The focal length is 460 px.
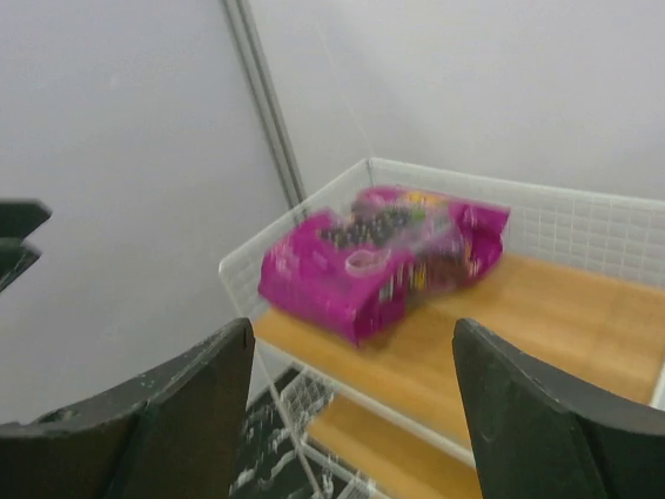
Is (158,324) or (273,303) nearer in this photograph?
(273,303)

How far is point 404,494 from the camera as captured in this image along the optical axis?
41.1 centimetres

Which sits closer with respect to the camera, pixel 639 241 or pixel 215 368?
pixel 215 368

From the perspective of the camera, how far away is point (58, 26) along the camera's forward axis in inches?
22.71

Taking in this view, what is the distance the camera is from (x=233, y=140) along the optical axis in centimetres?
78.5

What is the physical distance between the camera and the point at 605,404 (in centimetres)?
7.4

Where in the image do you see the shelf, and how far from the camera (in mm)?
[583,208], 345 mm

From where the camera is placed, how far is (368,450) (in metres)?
0.457

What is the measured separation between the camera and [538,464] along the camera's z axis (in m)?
0.076

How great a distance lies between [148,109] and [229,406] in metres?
0.649

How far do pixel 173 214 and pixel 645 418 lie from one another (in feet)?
2.440

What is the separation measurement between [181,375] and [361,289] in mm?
223

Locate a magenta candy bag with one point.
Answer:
[378,261]

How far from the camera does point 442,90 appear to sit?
1.847ft

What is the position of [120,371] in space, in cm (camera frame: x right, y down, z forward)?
(-33.7, 19.5, 73.7)

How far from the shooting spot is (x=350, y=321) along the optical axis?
30.0 cm

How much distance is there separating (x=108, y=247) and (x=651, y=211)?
0.662 meters

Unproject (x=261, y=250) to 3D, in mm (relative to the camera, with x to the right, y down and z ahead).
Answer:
(-60, 1, 394)

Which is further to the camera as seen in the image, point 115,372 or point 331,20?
point 115,372
